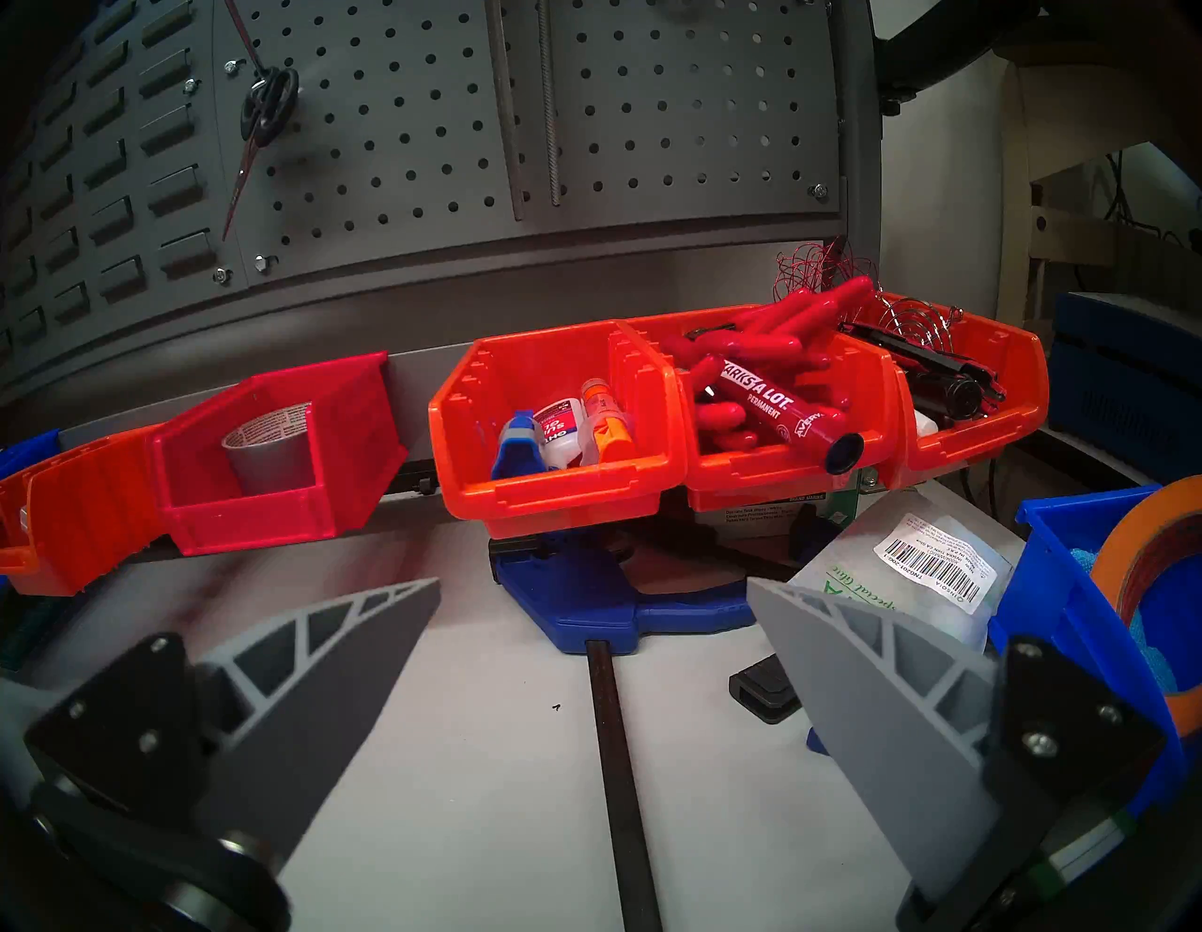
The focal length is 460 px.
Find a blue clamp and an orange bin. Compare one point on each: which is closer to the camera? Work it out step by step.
Blue clamp: at (569, 584), depth ≈ 27.6 cm
Orange bin: at (511, 373), depth ≈ 31.9 cm
Depths: 27.6 < 31.9
Closer: blue clamp
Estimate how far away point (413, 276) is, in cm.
32.3
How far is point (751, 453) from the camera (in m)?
0.20
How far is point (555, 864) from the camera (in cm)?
15.7
